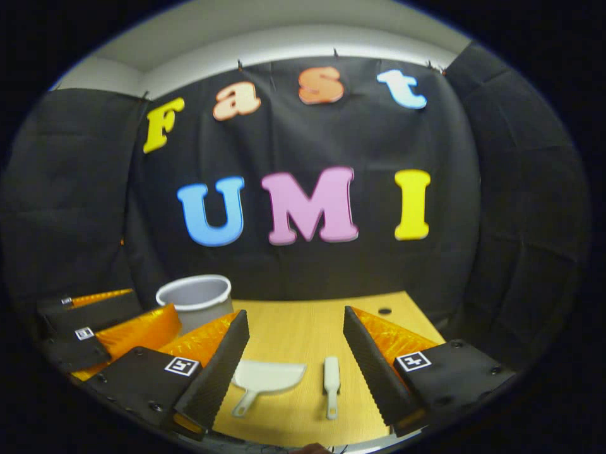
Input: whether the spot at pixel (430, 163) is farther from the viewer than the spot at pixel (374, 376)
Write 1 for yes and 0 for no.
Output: 1
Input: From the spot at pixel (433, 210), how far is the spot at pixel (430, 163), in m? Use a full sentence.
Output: In the real scene, the spot at pixel (433, 210) and the spot at pixel (430, 163) are separated by 0.17 metres, point to point.
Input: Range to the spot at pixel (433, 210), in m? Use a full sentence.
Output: The camera sees the spot at pixel (433, 210) at a depth of 0.54 metres.
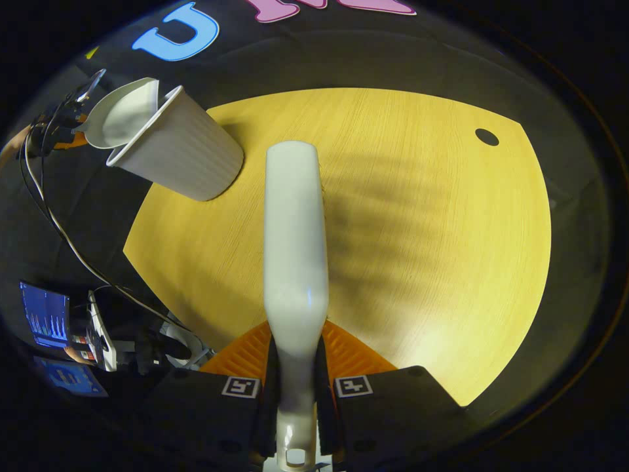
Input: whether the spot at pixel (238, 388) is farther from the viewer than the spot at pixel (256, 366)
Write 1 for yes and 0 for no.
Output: 0
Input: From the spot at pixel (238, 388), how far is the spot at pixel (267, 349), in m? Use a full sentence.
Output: In the real scene, the spot at pixel (238, 388) and the spot at pixel (267, 349) are separated by 0.04 metres, point to point.
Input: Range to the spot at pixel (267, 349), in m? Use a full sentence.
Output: The camera sees the spot at pixel (267, 349) at a depth of 0.10 metres.
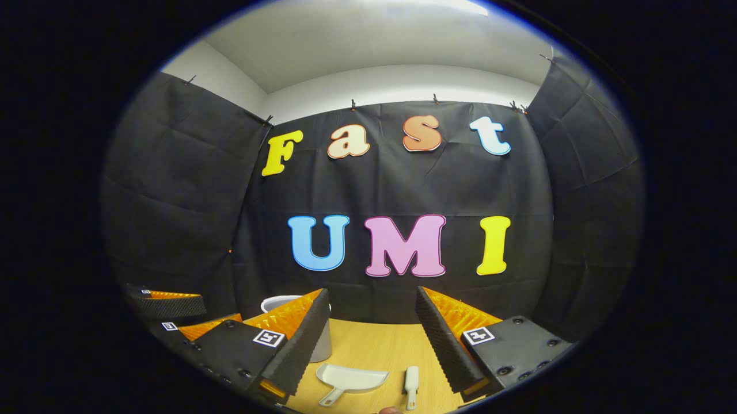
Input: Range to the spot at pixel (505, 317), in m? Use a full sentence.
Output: The camera sees the spot at pixel (505, 317) at a depth of 0.51 metres.
